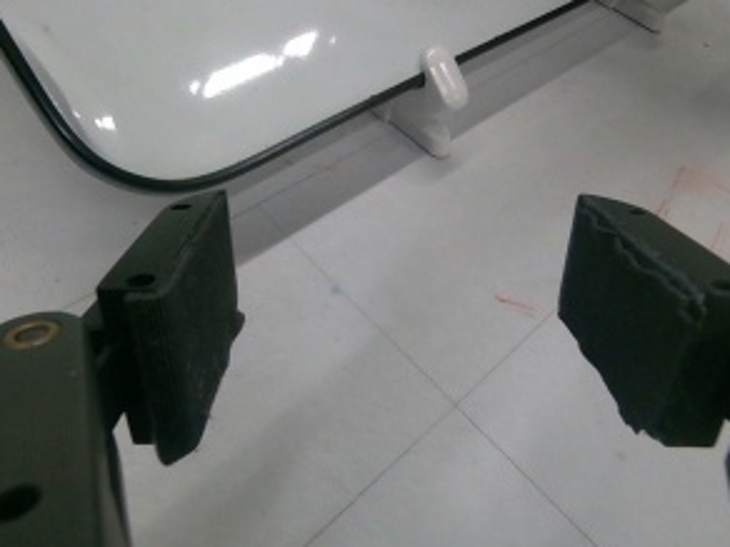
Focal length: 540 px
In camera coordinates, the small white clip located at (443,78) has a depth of 18.6 centimetres.
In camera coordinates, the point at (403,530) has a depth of 13.1 centimetres.
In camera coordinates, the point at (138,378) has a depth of 8.0 centimetres.
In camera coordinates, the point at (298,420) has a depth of 14.4 centimetres.
